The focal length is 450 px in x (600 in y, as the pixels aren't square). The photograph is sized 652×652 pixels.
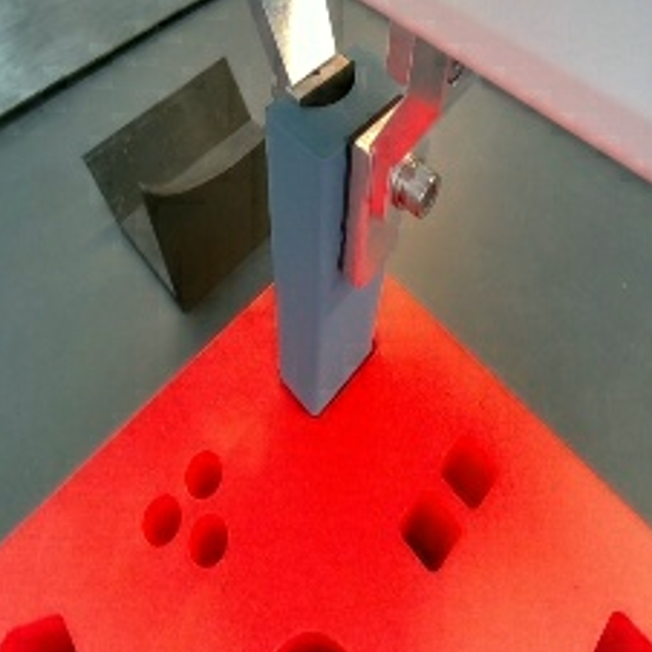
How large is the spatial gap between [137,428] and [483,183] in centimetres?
26.1

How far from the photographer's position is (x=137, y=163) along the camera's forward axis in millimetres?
306

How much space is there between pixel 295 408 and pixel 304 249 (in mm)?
71

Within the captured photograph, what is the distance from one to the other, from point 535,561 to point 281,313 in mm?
115

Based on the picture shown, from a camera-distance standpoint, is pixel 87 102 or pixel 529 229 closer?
pixel 529 229

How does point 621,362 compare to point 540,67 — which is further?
point 621,362

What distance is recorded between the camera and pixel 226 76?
0.33m

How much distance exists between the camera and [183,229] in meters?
0.24

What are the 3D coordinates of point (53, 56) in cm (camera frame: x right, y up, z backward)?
(-23.5, 17.4, -37.7)

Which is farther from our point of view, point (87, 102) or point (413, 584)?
point (87, 102)

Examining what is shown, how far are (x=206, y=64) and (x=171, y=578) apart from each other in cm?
34.3

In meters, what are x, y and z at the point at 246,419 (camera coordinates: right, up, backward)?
(-0.034, -0.030, -0.191)

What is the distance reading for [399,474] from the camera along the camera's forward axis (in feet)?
0.59

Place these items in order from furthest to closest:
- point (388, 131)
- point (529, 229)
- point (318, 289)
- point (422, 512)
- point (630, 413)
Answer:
point (529, 229), point (630, 413), point (422, 512), point (318, 289), point (388, 131)

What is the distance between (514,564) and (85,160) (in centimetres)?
29.8

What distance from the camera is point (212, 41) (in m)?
0.41

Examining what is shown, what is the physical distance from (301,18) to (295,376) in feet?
0.33

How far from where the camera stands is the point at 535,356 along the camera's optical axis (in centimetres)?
26.2

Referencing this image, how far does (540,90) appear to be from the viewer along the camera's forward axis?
64mm

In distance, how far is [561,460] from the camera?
0.18 m

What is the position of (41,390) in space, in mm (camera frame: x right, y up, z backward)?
(-164, -28, -254)

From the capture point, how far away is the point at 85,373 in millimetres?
259

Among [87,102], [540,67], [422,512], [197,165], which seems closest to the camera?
[540,67]
